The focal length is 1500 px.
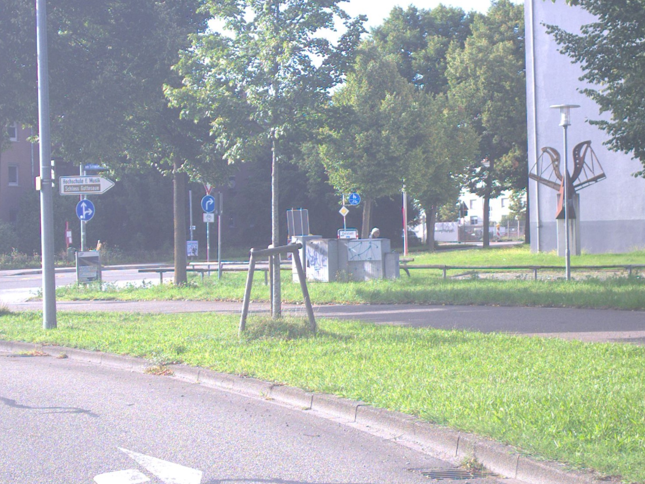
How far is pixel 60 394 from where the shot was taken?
1431 centimetres

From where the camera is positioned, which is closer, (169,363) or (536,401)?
(536,401)

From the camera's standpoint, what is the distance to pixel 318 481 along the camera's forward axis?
366 inches

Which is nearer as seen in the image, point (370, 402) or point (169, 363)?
point (370, 402)

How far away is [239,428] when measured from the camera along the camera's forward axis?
38.6 ft

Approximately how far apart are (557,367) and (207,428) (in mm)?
4527

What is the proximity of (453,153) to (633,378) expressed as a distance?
210 feet

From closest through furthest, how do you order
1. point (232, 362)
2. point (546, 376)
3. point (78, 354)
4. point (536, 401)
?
point (536, 401)
point (546, 376)
point (232, 362)
point (78, 354)

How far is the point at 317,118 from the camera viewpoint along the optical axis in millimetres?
19537

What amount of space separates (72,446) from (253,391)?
3.96 m

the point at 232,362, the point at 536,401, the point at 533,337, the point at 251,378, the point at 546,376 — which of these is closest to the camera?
the point at 536,401

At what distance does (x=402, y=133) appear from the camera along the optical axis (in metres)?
74.4

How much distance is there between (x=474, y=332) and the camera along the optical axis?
19634mm

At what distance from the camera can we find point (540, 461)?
9205 mm

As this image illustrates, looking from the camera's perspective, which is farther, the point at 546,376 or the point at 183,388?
the point at 183,388

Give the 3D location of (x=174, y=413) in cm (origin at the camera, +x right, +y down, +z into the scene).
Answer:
(-127, 145, 1281)

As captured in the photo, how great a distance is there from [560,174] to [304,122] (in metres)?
42.7

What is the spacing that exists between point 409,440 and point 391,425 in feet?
1.76

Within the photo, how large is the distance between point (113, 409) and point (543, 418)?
14.3 ft

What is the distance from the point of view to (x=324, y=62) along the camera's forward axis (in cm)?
1882

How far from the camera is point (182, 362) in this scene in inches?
658

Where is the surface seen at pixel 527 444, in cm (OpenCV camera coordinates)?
(133, 130, 976)

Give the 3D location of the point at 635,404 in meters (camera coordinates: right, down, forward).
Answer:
(2.31, 1.19, 11.12)
